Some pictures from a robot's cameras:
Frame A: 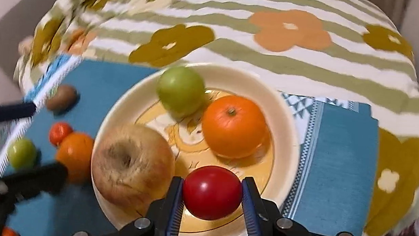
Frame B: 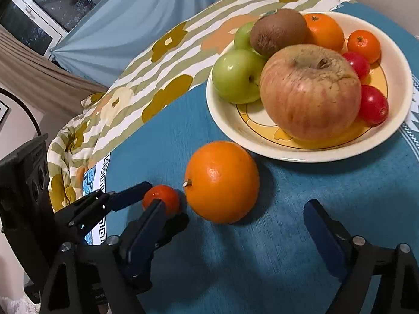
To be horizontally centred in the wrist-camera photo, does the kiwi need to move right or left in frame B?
left
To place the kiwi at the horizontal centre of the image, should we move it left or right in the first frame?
right
